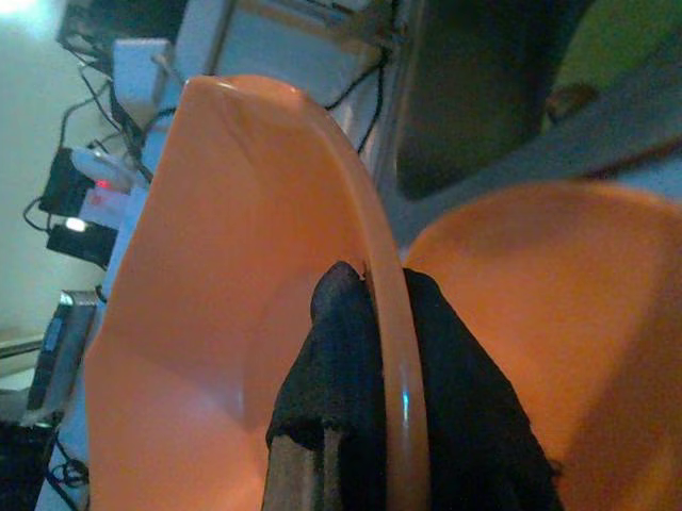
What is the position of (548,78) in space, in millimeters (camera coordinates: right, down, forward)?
(217, -194, 447)

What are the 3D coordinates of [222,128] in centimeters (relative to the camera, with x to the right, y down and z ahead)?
(-4.0, -4.5, 14.3)

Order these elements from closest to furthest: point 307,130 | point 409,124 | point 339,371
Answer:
point 339,371, point 307,130, point 409,124

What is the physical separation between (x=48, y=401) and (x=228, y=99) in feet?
1.266

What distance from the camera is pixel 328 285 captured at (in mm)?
79

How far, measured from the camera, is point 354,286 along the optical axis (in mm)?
76

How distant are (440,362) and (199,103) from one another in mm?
119

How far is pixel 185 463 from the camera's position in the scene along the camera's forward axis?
0.623 ft

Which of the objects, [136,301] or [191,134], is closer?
[191,134]

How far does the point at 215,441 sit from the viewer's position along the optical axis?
193mm

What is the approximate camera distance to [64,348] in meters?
0.386

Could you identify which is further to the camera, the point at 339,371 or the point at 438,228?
the point at 438,228

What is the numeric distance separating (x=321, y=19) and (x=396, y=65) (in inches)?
4.20

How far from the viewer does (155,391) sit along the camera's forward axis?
205 millimetres

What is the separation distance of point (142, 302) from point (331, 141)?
154 millimetres

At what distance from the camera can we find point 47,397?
0.383 meters

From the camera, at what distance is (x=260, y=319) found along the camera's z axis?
18.6cm
